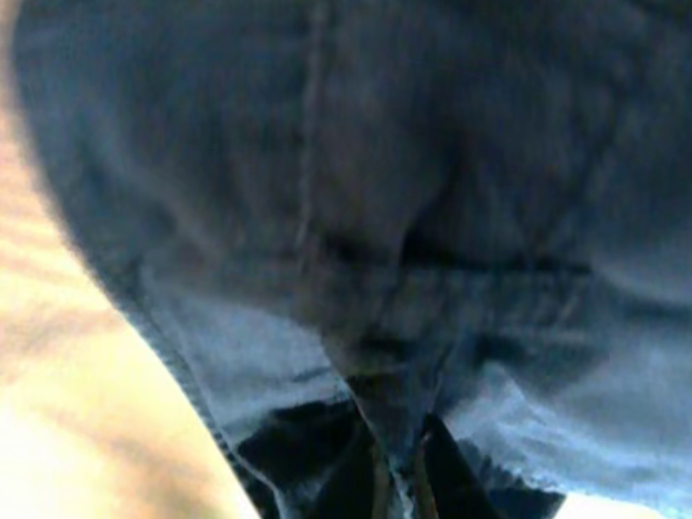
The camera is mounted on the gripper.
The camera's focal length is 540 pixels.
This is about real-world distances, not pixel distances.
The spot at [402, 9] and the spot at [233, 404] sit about 12 centimetres from each other.
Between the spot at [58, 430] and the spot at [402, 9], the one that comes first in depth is the spot at [402, 9].
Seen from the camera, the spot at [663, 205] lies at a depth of 13 centimetres.
